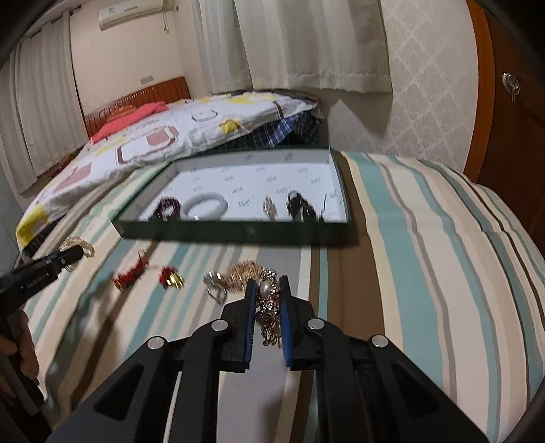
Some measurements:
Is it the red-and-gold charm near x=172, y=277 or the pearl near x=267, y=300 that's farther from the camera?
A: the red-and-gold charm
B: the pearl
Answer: A
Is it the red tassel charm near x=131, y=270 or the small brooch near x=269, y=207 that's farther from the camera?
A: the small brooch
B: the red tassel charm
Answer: A
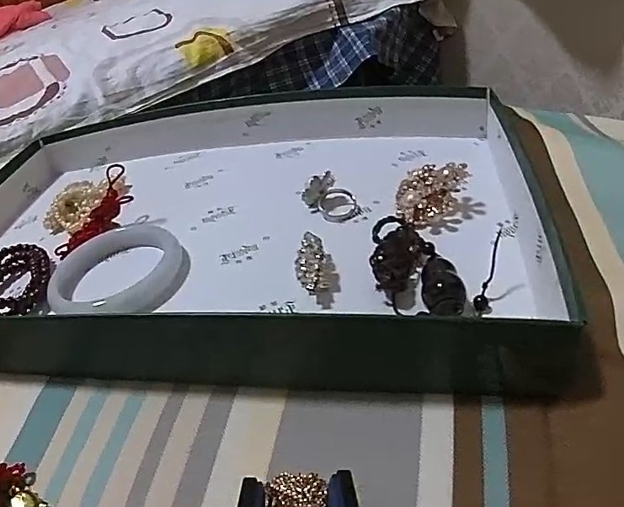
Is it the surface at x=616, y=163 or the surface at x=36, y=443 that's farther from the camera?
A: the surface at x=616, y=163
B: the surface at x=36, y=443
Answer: A
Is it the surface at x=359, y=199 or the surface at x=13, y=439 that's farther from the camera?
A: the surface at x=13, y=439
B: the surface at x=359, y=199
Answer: B
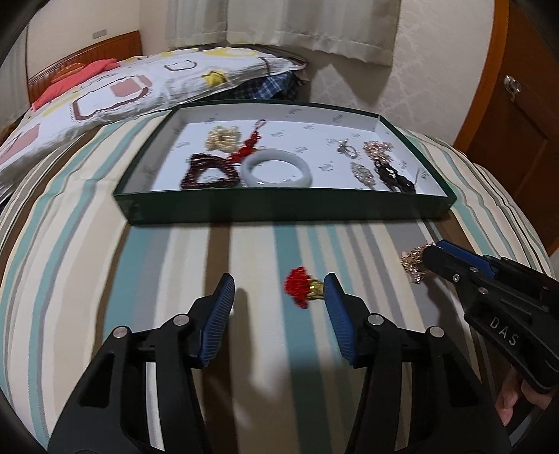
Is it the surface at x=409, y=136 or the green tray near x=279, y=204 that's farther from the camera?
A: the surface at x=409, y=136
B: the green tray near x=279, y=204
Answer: A
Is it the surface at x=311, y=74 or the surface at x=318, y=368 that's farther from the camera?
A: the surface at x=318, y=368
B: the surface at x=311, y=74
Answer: B
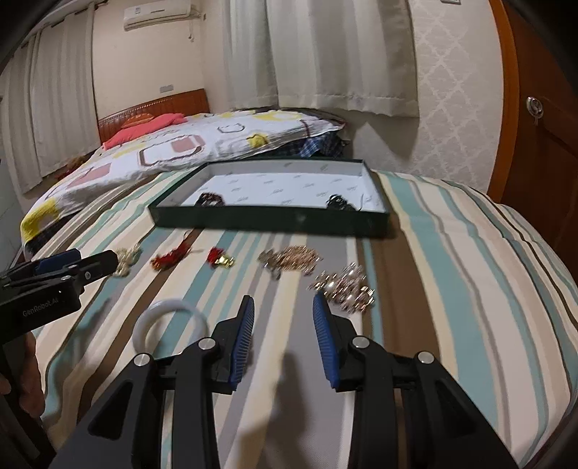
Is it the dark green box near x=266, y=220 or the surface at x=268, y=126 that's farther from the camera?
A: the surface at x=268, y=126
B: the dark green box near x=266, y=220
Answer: A
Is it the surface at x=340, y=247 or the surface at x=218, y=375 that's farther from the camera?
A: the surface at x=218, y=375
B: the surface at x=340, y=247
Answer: B
